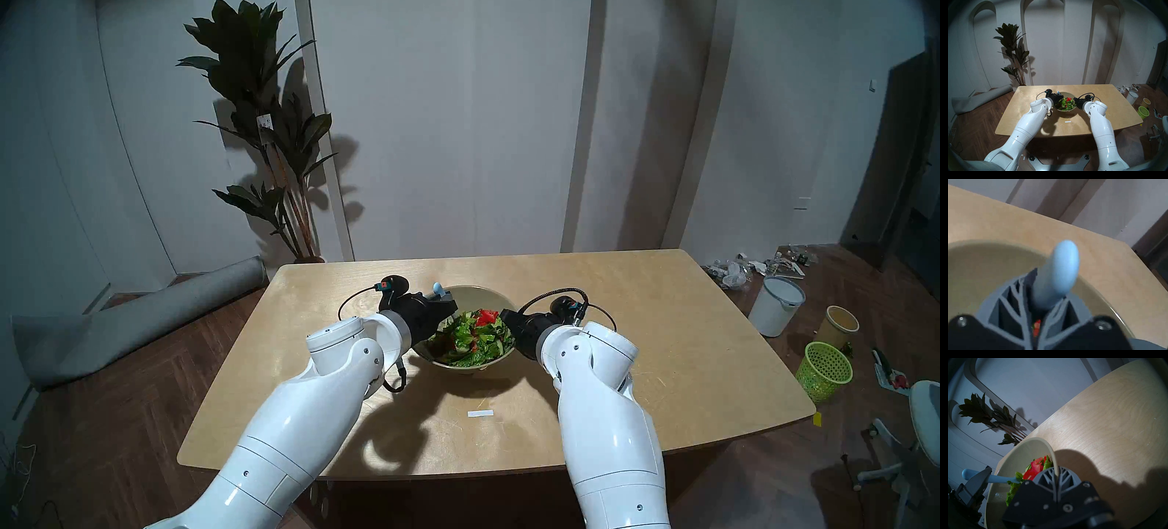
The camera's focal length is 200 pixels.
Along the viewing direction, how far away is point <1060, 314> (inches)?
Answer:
Roughly 3.8 in
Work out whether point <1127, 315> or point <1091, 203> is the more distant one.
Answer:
Point <1091, 203>
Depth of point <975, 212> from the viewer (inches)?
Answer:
Roughly 13.7 in
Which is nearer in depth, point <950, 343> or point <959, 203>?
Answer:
Point <950, 343>
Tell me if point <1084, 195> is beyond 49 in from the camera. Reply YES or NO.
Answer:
YES
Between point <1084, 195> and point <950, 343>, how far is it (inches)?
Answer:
Roughly 81.1 in
